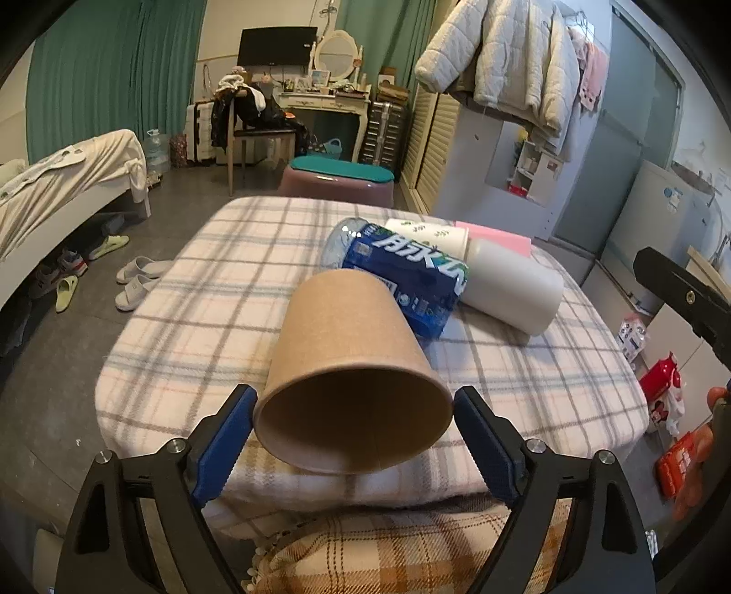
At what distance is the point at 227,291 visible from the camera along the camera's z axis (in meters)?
0.238

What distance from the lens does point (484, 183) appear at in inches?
43.87

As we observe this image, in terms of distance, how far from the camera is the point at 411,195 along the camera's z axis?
5.953 ft

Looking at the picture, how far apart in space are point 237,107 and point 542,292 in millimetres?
1825

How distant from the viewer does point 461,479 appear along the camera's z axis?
14.5cm

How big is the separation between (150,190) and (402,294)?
2436mm

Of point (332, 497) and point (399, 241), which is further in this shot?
point (399, 241)

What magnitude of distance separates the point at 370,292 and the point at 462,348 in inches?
5.09

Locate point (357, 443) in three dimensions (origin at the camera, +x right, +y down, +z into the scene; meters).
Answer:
(0.001, 0.068, 0.136)

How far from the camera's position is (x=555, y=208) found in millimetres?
1168

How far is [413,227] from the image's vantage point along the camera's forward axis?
261mm

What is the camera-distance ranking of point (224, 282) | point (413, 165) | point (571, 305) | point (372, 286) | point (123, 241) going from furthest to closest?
1. point (413, 165)
2. point (123, 241)
3. point (571, 305)
4. point (224, 282)
5. point (372, 286)

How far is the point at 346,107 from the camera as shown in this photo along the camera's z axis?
5.865 feet

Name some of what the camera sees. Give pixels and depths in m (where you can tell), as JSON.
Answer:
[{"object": "brown paper cup", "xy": [350, 370]}, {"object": "worktop", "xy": [206, 311], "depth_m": 0.216}]

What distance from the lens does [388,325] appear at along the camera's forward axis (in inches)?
4.56

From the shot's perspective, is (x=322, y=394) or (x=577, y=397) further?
(x=577, y=397)

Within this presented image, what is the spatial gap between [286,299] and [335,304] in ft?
0.414

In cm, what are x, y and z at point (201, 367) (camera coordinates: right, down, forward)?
(-11.0, 3.9, 17.7)
